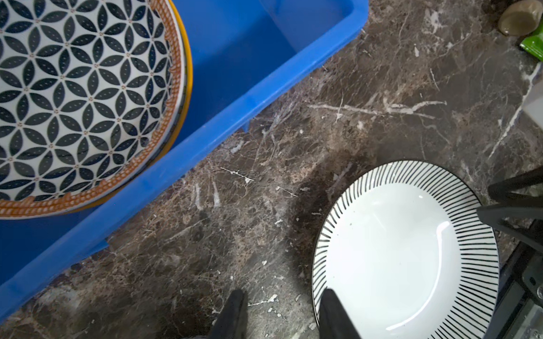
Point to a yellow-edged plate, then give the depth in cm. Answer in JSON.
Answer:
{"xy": [188, 66], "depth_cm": 19.1}

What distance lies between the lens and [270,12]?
23.9cm

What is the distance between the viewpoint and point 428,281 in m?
0.251

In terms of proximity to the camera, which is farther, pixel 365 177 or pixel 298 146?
pixel 298 146

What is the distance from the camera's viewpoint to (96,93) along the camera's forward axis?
20.1 cm

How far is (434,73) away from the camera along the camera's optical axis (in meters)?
0.276

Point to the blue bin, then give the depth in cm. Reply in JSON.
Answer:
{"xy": [258, 48], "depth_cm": 24.1}

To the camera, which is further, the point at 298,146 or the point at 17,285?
the point at 298,146

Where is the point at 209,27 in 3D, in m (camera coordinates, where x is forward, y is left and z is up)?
(0.235, 0.060, 0.129)

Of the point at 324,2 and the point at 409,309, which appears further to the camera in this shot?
the point at 409,309

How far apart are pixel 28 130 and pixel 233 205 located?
0.551 ft

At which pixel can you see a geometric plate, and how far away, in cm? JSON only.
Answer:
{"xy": [48, 78], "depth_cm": 19.7}

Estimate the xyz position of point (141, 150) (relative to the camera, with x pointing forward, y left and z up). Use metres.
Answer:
(0.185, 0.098, 0.014)

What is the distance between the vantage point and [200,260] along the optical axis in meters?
0.230

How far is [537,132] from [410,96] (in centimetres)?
19.1

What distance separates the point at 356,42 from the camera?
26.3cm

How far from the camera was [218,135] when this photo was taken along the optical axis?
0.459 ft

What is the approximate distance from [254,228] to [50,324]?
18.5 cm

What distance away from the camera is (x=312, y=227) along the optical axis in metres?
0.247

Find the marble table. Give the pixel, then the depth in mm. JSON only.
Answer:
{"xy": [239, 195], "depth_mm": 238}

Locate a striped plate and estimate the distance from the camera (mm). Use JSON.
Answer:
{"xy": [406, 268], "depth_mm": 249}

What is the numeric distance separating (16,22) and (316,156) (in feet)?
0.884
